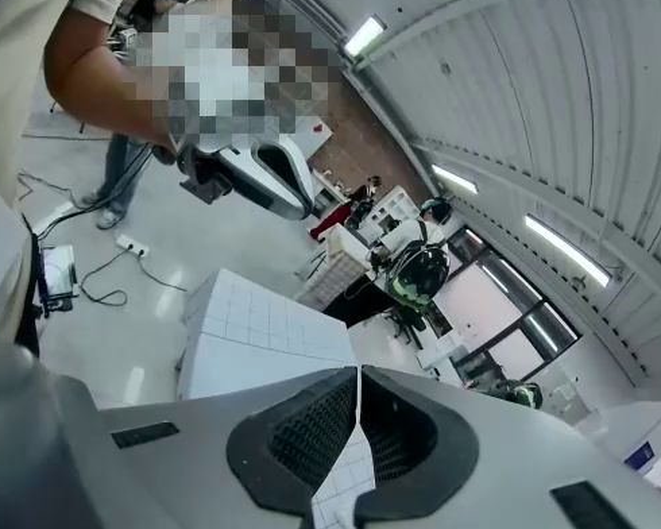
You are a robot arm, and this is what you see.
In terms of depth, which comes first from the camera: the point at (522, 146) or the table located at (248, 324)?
The table located at (248, 324) is nearer.
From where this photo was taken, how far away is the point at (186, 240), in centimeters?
Depth: 163.8 cm.
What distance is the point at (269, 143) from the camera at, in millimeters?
About 207 mm from the camera.
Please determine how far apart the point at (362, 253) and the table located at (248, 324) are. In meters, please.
About 1.562 m, straight-line.
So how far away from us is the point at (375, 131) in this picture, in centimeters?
394.4 cm, roughly.
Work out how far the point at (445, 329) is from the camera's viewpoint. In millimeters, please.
Looks like 3747 mm.
